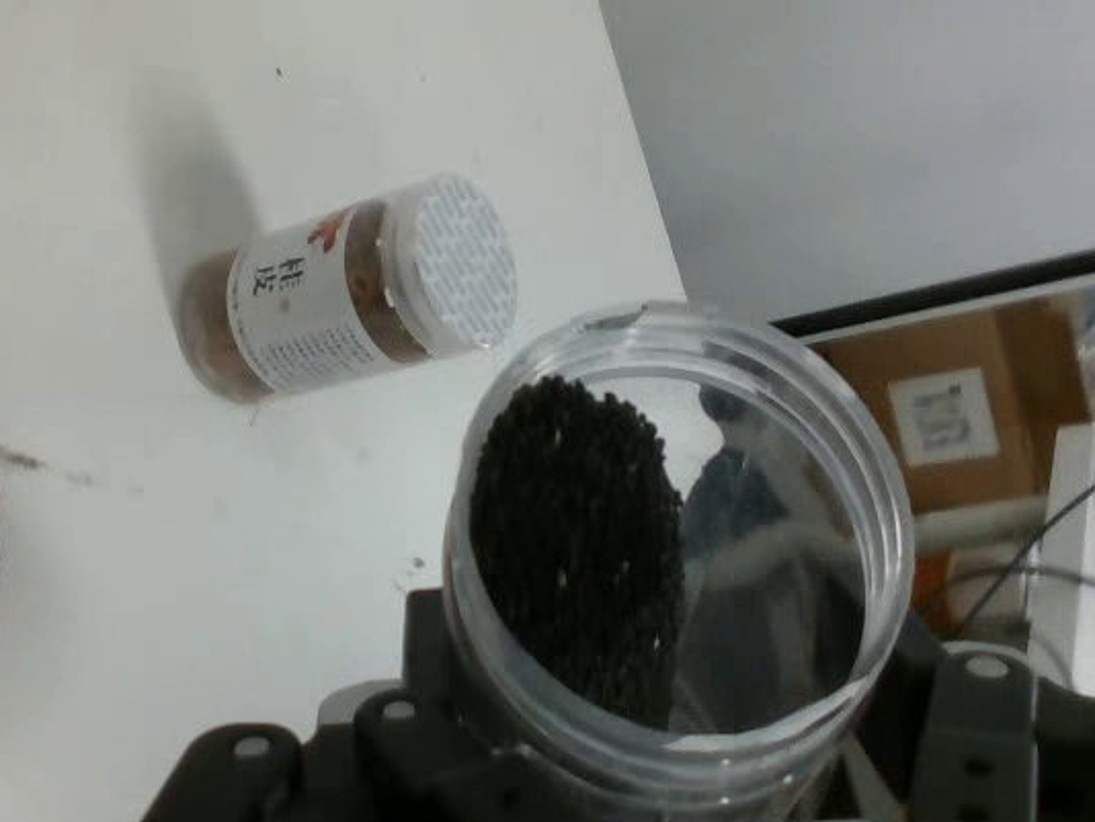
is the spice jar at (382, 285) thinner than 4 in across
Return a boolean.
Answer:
True
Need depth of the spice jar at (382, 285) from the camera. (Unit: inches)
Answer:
Approx. 16.8 in
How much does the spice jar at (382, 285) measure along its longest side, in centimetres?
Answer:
Approx. 13.0 cm
